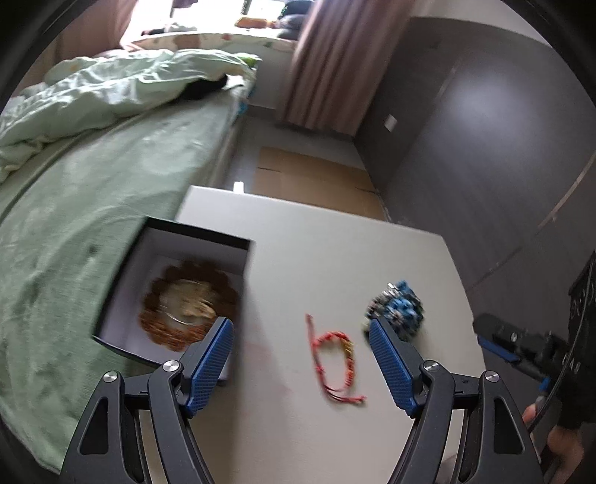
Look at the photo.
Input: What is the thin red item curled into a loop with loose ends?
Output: It looks like a red braided thread bracelet.
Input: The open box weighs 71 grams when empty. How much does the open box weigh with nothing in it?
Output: 71 grams
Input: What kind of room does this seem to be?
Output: It looks like a bedroom, with a bed beside the table and a curtain at the back.
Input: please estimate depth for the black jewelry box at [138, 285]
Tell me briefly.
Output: Around 0.167 metres.
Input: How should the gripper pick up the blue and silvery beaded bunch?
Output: Close the jaws gently around the whole bunch and lift slowly so that no strands snag or slip out.
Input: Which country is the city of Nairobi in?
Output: Nairobi is in Kenya.
